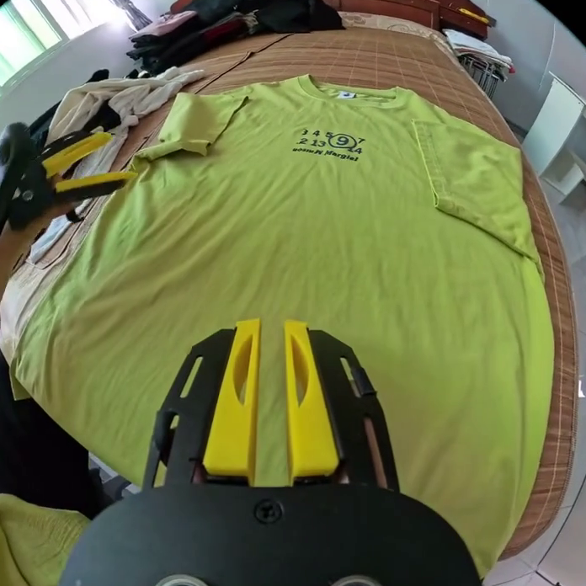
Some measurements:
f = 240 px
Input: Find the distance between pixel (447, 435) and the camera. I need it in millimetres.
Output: 143 millimetres
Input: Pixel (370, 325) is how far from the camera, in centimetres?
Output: 19.8 centimetres
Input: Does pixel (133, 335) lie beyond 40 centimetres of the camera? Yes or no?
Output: no
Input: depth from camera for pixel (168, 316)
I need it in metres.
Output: 0.217 metres
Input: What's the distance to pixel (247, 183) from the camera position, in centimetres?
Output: 29.4 centimetres
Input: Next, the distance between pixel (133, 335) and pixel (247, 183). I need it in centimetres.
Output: 23.0 centimetres
